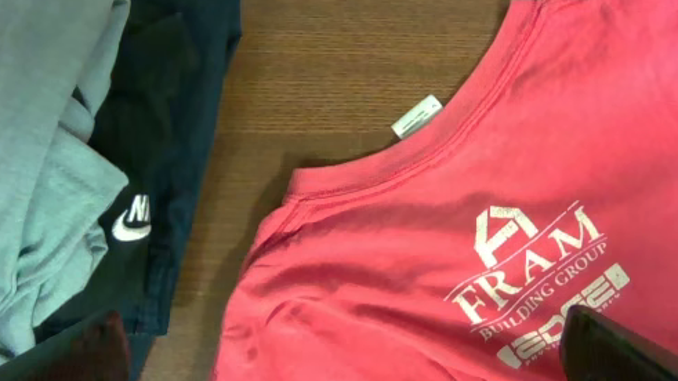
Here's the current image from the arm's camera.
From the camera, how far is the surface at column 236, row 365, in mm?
279 millimeters.
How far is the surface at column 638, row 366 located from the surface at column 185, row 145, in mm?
229 millimeters.
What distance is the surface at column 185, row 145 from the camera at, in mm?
250 millimeters.
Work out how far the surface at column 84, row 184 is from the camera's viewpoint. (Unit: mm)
205 millimeters.
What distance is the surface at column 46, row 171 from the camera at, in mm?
199 millimeters.
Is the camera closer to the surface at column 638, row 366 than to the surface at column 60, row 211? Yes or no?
Yes.
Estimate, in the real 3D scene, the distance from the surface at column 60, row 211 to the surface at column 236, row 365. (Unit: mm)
138 millimeters.
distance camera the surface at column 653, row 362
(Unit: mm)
69 millimeters.
